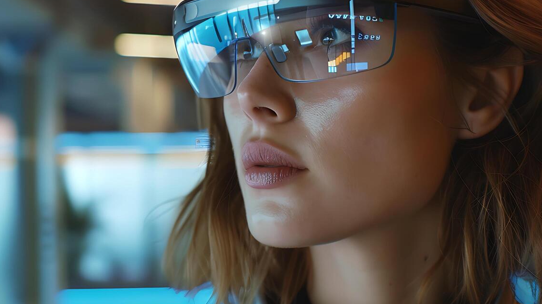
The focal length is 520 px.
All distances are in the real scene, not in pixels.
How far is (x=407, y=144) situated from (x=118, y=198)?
687cm

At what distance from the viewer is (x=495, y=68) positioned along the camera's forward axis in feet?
3.12

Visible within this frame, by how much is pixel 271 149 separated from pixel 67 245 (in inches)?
279

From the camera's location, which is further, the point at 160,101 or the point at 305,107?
the point at 160,101

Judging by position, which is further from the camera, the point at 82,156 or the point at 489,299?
the point at 82,156

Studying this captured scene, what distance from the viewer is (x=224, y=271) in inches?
44.7

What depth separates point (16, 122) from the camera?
20.0 feet

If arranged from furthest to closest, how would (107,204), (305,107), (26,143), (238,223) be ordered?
(107,204)
(26,143)
(238,223)
(305,107)

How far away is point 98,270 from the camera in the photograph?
7.29m

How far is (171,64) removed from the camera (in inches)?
270

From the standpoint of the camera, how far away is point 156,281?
7.47 meters

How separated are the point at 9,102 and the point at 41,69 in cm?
180

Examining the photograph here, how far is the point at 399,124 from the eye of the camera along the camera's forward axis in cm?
84

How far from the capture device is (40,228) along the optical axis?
595 centimetres

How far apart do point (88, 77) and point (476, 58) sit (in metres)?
6.64

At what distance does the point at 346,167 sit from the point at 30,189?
5.96 m

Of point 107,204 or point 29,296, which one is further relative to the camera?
point 107,204

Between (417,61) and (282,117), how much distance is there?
0.24m

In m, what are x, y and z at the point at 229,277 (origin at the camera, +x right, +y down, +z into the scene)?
(-0.09, 0.27, 1.13)

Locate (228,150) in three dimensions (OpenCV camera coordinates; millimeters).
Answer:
(-94, -4, 1150)

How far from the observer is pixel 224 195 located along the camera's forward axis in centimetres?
115

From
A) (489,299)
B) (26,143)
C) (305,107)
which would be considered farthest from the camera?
(26,143)

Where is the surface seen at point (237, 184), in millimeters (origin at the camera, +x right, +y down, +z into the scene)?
(-75, 73, 1163)
